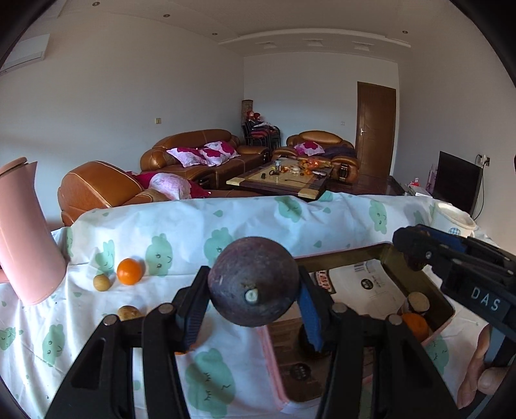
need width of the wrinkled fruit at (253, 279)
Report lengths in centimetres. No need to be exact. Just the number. 4
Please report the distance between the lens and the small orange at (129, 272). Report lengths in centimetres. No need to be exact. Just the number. 22
